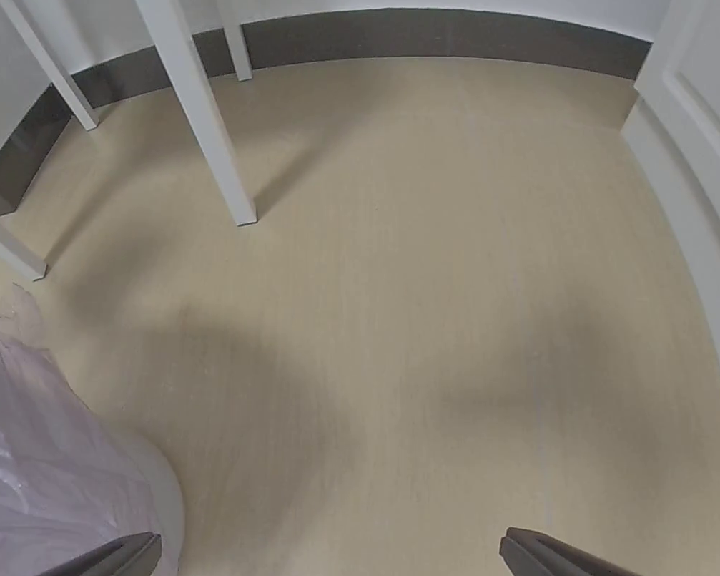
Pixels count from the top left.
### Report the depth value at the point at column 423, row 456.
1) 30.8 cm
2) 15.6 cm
1

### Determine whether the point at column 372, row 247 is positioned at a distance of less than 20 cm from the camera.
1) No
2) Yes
1

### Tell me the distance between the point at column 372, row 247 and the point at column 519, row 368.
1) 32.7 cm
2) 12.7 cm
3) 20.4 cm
3

